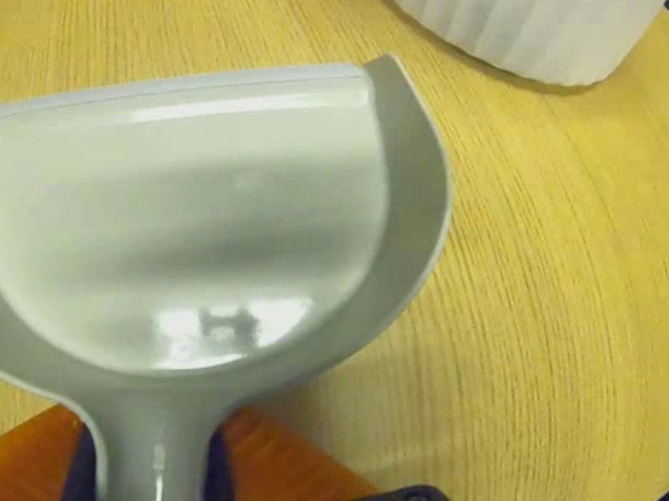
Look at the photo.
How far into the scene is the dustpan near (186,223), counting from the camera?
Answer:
Measured from the camera, the dustpan near (186,223) is 16.4 centimetres away.
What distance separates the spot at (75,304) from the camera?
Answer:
The spot at (75,304) is at a depth of 14.5 centimetres.
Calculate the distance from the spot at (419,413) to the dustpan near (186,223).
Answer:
distance from the spot at (419,413) to the dustpan near (186,223) is roughly 12.8 centimetres
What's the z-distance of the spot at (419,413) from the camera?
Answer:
Measured from the camera, the spot at (419,413) is 17.4 centimetres away.
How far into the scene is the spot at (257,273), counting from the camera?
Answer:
From the viewpoint of this photo, the spot at (257,273) is 16.5 centimetres away.
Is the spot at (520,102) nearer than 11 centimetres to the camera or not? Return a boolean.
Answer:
false
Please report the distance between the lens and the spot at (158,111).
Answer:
The distance between the lens and the spot at (158,111) is 16.6 centimetres.
